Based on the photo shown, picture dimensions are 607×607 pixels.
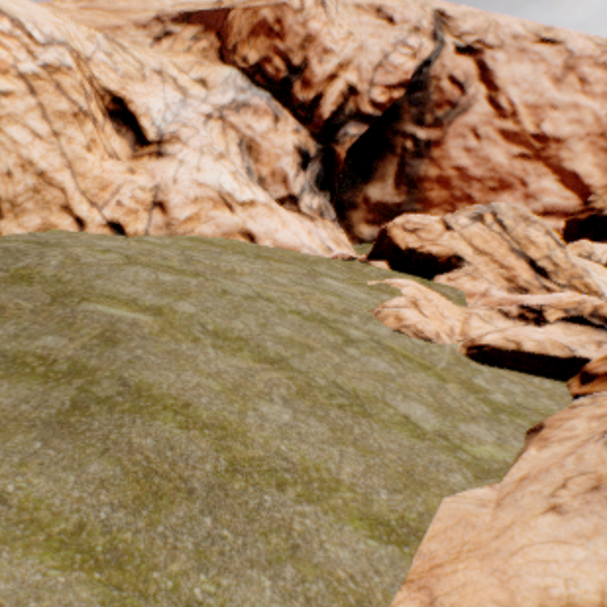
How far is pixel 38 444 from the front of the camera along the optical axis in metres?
9.70

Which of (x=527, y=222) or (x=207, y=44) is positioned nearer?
(x=527, y=222)

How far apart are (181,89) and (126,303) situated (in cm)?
2060

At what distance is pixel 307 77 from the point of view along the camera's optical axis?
112ft

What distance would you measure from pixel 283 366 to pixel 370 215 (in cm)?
2581

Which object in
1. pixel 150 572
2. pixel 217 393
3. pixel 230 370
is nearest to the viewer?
pixel 150 572

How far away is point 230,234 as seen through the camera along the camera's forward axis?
27956mm

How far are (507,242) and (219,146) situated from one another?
14.4 m

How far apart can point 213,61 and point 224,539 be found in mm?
31592

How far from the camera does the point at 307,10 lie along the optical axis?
114ft

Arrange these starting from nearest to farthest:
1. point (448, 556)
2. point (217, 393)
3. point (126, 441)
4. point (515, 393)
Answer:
point (448, 556) → point (126, 441) → point (217, 393) → point (515, 393)

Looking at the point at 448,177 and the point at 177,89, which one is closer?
the point at 177,89

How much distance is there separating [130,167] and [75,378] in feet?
55.5

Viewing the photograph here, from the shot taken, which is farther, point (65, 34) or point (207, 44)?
point (207, 44)

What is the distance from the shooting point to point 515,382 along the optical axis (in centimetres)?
1573

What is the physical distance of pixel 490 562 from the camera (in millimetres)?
8434

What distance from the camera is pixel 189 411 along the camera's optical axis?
35.3 ft

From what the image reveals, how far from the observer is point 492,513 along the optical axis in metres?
9.66

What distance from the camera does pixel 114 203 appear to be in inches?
1002

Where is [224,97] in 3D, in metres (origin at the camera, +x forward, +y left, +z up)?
(33.52, 4.29, 10.95)

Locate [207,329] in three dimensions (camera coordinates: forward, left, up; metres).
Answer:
(13.94, 2.20, -0.58)

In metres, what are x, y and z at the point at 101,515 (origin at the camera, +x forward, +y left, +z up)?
(8.38, 2.82, -2.94)

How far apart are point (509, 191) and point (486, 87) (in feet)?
20.9
